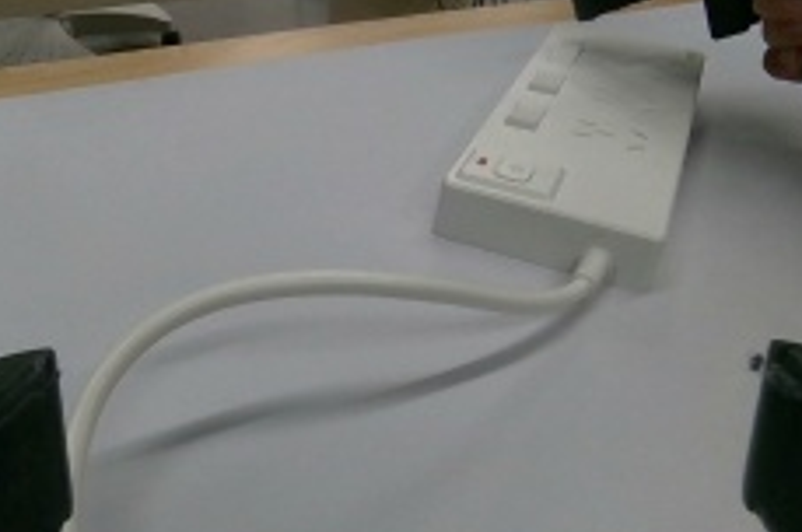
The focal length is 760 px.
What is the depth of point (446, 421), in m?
0.233
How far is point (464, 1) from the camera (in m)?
1.624
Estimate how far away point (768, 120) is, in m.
0.413
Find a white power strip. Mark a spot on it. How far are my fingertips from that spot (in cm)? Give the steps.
Where the fingertips would meet: pixel (391, 383), depth ≈ 11.4 cm
White power strip: pixel (565, 176), depth ≈ 30.4 cm
Forward = object depth − fingertip depth = 30.4 − 11.4 = 19.0 cm
Right of the fingertips ≈ 8.6 cm
Down from the fingertips ≈ -7.0 cm
Straight-line distance = √(forward² + right² + down²) = √(19.0² + 8.6² + (-7.0)²) = 22.0 cm
